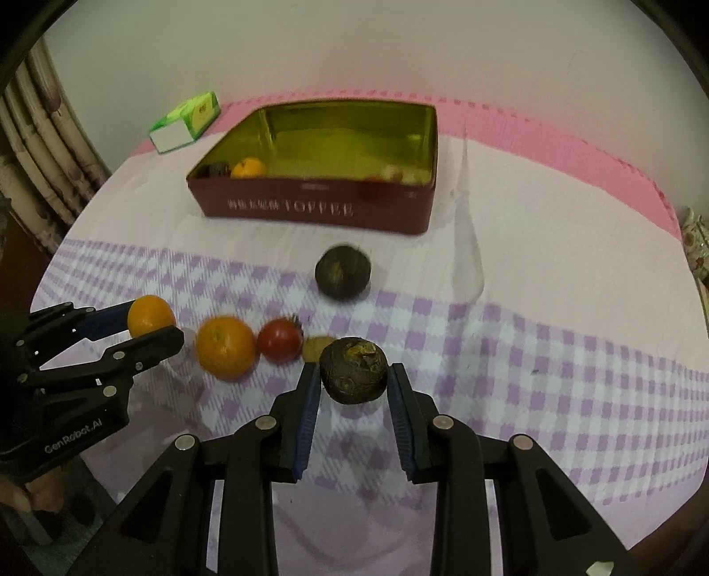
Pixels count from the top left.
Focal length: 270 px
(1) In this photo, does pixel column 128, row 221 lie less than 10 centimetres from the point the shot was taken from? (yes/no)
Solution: No.
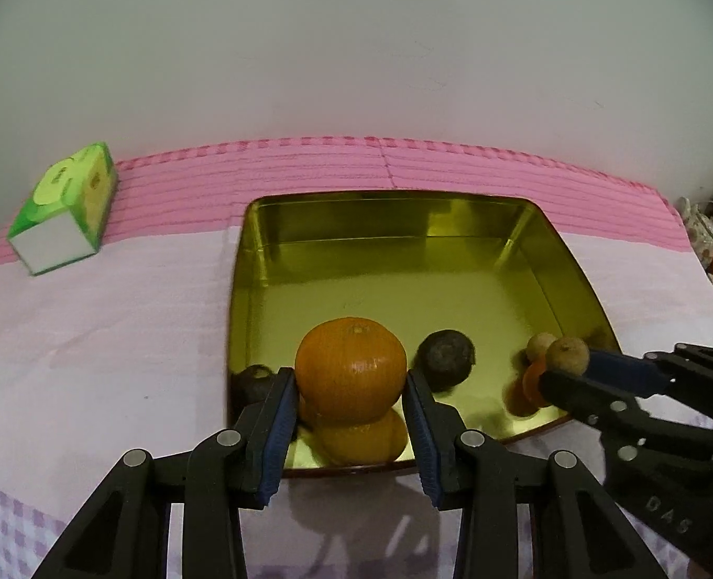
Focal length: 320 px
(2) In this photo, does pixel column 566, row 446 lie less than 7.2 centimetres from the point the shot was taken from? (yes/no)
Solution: No.
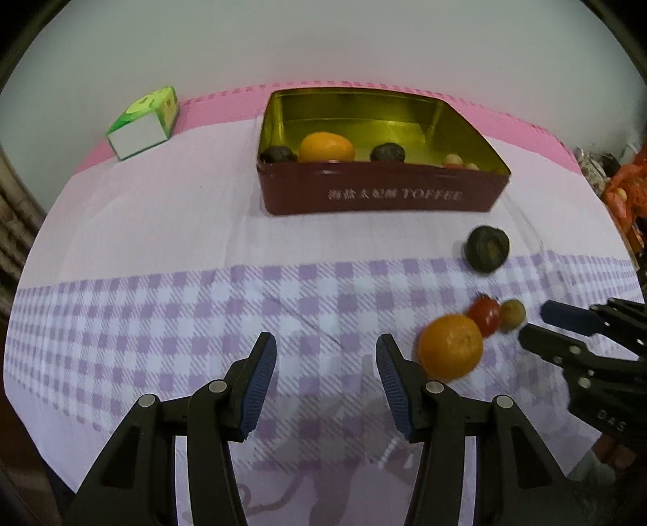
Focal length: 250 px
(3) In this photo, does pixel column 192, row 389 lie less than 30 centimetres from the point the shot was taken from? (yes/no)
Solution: Yes.
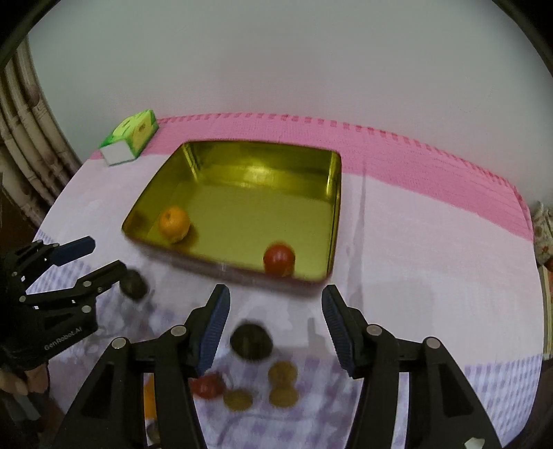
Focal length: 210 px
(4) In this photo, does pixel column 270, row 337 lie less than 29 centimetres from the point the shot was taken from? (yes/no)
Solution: Yes.
